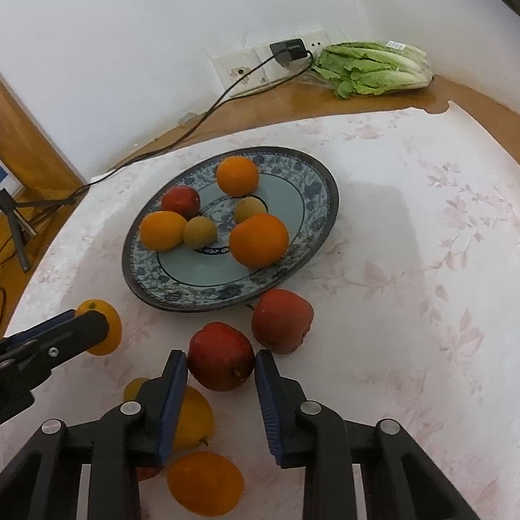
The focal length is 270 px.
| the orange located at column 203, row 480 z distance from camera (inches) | 3.6 |
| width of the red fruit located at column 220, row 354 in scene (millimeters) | 31 |
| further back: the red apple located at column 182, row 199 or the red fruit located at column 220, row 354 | red apple |
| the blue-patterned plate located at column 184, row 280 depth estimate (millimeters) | 189 |
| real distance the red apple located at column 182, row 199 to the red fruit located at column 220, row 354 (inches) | 5.6 |
